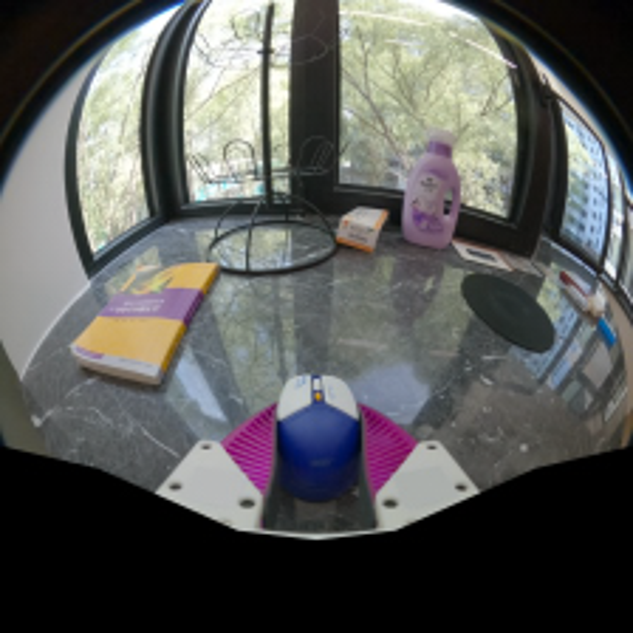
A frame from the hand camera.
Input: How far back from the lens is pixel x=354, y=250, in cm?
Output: 46.1 centimeters
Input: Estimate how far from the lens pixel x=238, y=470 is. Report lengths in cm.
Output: 8.0 centimeters
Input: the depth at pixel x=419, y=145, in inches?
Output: 18.8 inches
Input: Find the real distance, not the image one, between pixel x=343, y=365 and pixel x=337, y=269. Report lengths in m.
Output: 0.198 meters
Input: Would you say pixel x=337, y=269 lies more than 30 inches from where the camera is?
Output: no
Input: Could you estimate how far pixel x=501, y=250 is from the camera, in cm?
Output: 54.2 centimeters
